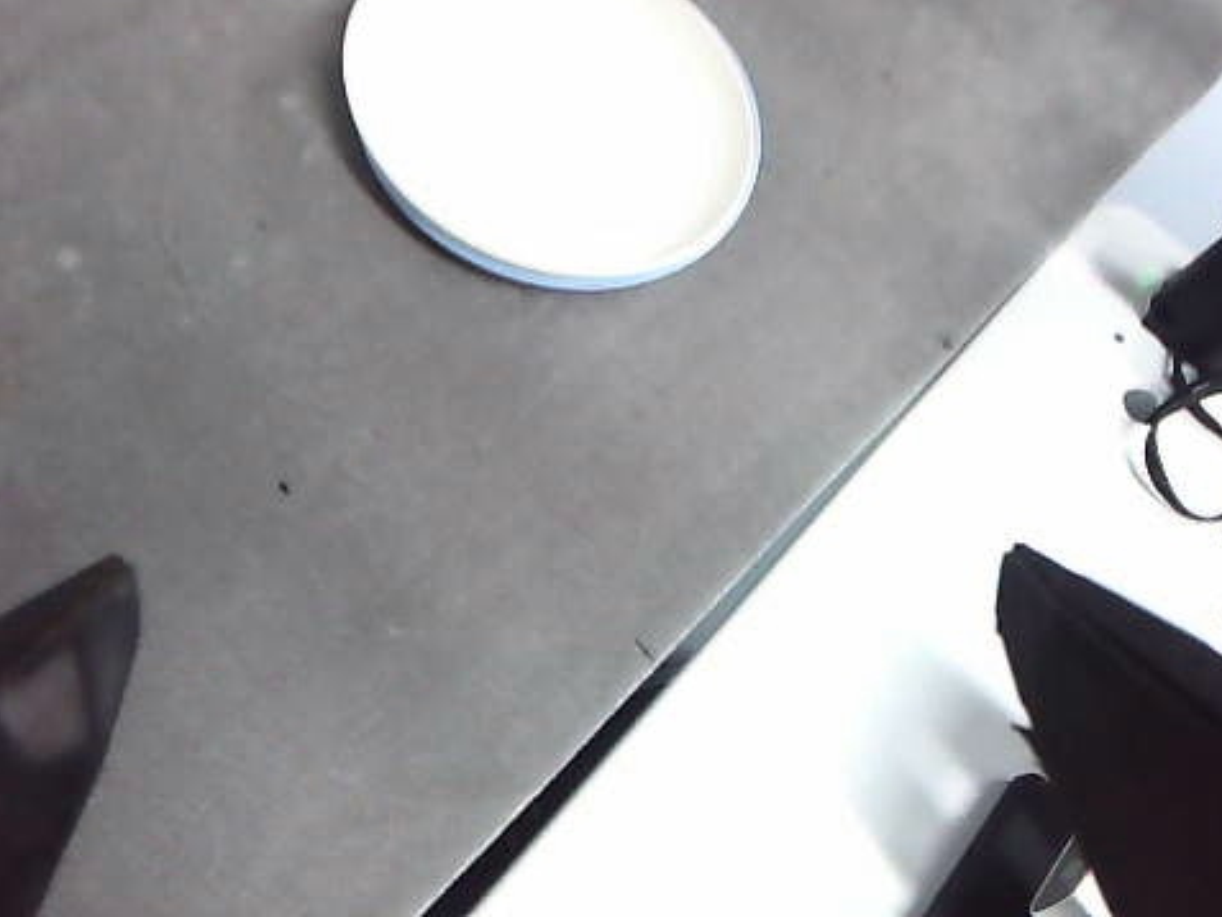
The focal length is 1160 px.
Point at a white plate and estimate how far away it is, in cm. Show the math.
Pixel: (557, 111)
Edge pixels: (352, 106), (754, 106)
Size in pixels = 754 - 352 = 402 px
Physical size ≈ 19.9 cm
Distance = focal length * physical size / size in pixels = 1160 * 19.9 / 402 = 57.4 cm
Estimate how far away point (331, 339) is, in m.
0.50
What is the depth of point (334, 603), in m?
0.45
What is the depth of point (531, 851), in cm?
42.0
